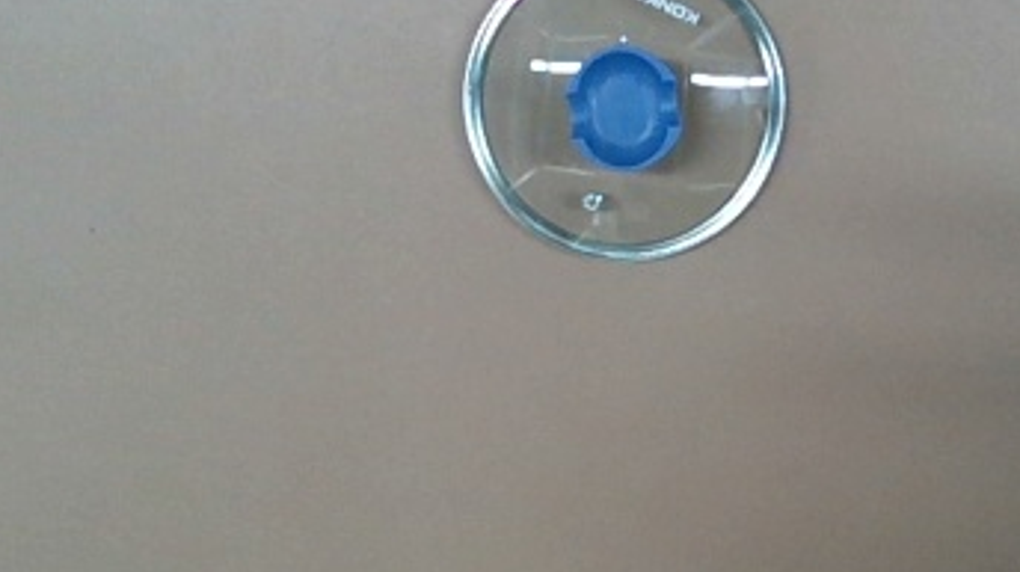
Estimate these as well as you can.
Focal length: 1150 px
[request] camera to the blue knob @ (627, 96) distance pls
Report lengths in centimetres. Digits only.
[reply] 57.4
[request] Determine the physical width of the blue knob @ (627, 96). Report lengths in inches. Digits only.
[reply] 2.2
